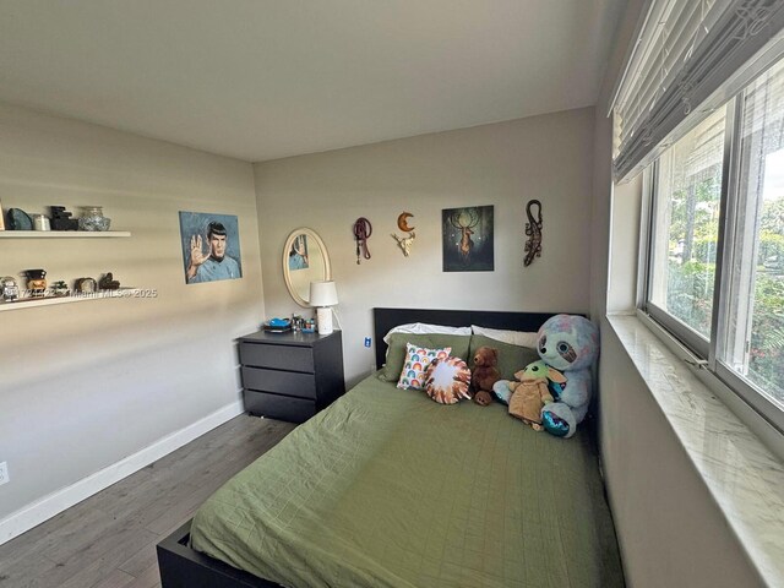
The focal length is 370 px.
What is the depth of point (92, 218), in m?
2.254
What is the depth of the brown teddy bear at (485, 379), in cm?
235.4
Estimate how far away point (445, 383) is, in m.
2.326
